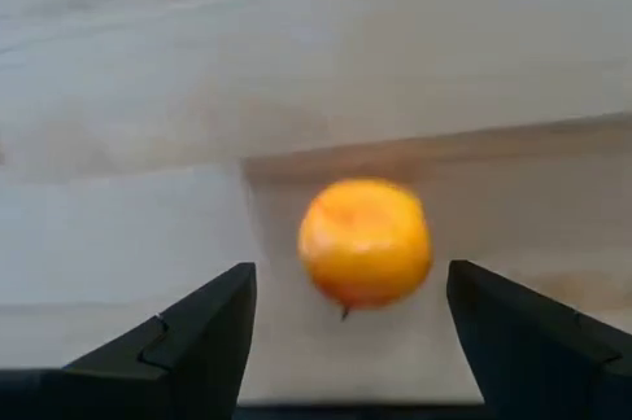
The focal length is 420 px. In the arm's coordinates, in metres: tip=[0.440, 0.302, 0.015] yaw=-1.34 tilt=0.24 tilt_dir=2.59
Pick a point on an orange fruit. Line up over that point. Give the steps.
Orange fruit: at (365, 236)
Spot straight below the gripper: (360, 275)
Offset right in the image: about 0.001 m
Offset up in the image: about 0.017 m
Image right, in the arm's axes = (cos(yaw), sin(yaw)) = (cos(-1.34), sin(-1.34)) = (0.229, -0.973)
Image up, in the arm's axes = (-sin(yaw), cos(yaw)) = (0.973, 0.229)
Move = offset right * image right + offset up * image up = 0.001 * (0.229, -0.973) + 0.017 * (0.973, 0.229) = (0.017, 0.003) m
Goal = tip + move = (0.440, 0.302) + (0.017, 0.003) = (0.457, 0.305) m
Distance to move = sqrt(0.017^2 + 0.003^2) = 0.017 m
Lined up before moving (within 0.02 m)? 0.017 < 0.02, so yes
